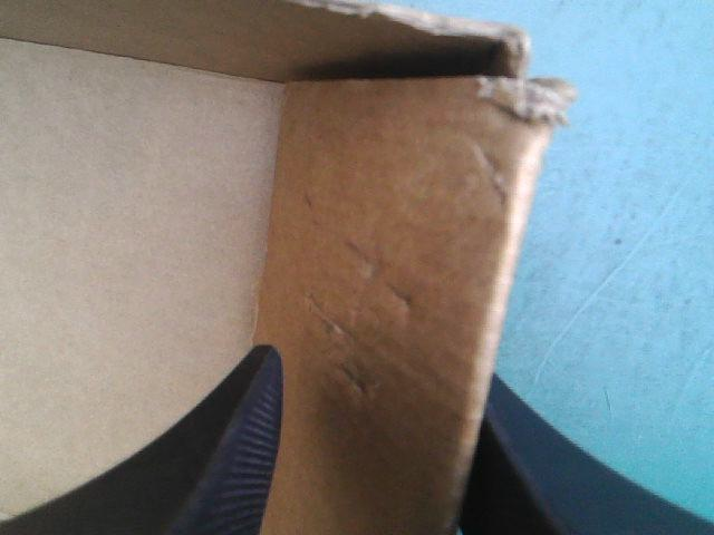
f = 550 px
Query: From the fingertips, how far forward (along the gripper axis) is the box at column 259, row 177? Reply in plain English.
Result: The approach depth from the fingertips to the box at column 259, row 177 is about 74 millimetres.
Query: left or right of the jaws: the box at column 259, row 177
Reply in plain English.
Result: Relative to the end effector, the box at column 259, row 177 falls on the left.
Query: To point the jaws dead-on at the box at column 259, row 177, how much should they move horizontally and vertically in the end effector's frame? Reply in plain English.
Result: The sideways and vertical offset from the gripper's axis to the box at column 259, row 177 is 33 millimetres to the left and 29 millimetres up.
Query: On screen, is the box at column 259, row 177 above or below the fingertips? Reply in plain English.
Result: The box at column 259, row 177 appears above the fingertips in the 2D image.
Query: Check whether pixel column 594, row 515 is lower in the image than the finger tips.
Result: Yes.
